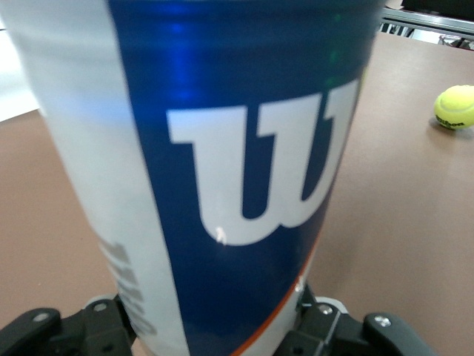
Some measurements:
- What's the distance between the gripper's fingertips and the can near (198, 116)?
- around 14.3 cm
